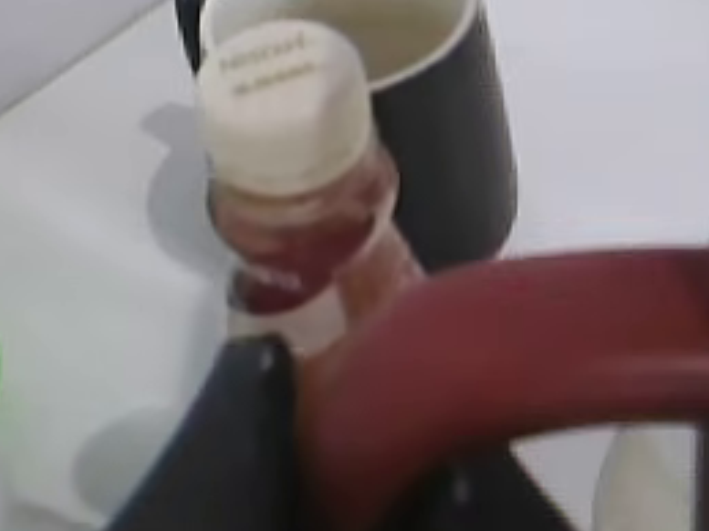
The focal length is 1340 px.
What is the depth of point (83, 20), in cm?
51.9
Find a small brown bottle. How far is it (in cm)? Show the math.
Pixel: (307, 182)
Endpoints: (212, 205), (396, 175)
Apparent size = √((396 - 212)² + (205 - 175)²) = 186 px
Real size ≈ 3.6 cm
Depth = focal length · real size / apparent size = 1340 · 3.6 / 186 = 25.9 cm
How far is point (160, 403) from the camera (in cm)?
38.7
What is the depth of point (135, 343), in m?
0.406
